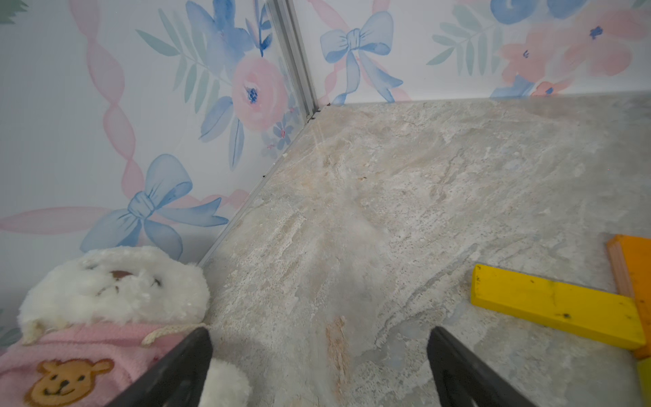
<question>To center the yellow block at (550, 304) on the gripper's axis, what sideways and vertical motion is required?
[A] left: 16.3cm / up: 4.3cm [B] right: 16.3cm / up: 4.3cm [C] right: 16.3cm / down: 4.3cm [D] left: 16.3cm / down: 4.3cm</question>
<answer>[C]</answer>
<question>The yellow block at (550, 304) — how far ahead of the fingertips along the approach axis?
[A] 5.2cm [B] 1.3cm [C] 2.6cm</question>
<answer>[A]</answer>
